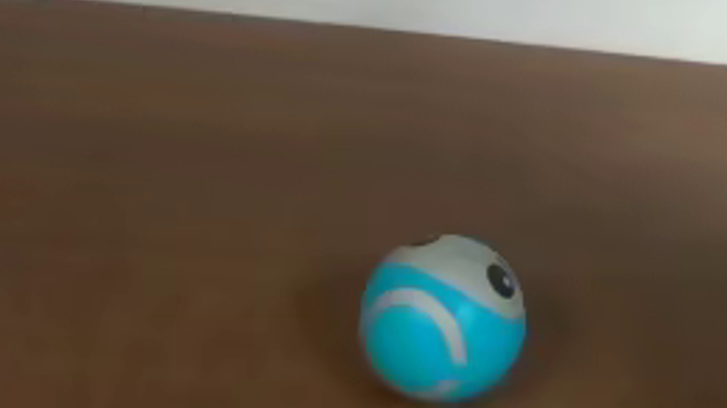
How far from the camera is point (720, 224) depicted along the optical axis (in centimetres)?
44.0

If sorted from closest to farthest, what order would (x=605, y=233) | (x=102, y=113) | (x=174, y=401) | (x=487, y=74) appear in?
(x=174, y=401)
(x=605, y=233)
(x=102, y=113)
(x=487, y=74)

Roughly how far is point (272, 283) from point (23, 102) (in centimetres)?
20.0

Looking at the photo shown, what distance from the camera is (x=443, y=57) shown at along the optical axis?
1.921 ft

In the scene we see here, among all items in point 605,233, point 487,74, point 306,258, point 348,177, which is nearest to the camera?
point 306,258

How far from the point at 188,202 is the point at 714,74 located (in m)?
0.370

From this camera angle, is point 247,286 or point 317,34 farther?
point 317,34

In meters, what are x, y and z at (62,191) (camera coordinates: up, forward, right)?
(0.006, 0.433, -0.133)

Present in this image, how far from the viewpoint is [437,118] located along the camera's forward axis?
0.514 metres

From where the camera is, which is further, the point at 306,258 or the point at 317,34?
the point at 317,34

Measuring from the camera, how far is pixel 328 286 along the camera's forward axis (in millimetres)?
385

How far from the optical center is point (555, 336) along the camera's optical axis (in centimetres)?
36.3

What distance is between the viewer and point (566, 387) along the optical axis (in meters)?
0.341

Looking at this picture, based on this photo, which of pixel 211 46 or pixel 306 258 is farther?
pixel 211 46

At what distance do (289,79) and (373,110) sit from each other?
0.188 feet

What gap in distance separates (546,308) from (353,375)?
0.296 ft

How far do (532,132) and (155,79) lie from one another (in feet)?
0.706

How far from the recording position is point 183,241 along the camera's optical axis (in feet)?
1.329

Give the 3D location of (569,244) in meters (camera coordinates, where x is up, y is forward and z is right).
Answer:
(-0.019, 0.419, 0.097)

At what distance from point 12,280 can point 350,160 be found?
0.545 feet

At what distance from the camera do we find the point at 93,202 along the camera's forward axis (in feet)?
1.398

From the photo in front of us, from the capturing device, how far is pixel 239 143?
1.571 feet

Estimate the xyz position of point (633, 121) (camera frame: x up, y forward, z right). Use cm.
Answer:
(4.9, 52.7, 16.2)
